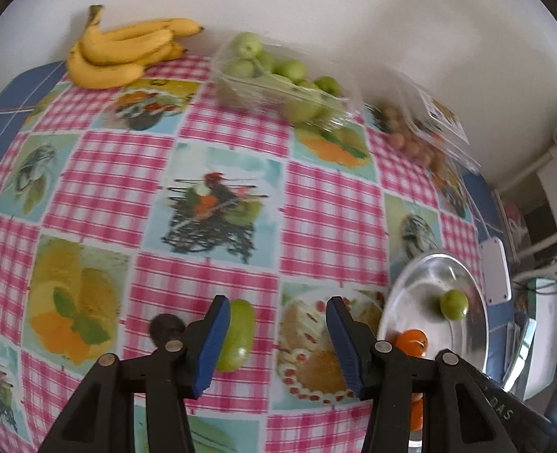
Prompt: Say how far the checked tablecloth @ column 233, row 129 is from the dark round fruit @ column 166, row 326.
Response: 21.2 centimeters

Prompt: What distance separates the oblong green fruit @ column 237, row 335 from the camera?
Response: 14.7 centimeters

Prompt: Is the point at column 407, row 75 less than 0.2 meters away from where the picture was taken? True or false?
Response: false

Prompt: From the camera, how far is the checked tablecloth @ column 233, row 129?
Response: 25.1 centimeters

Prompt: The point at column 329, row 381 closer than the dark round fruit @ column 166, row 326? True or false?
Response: false

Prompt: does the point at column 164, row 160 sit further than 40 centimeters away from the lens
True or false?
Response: false

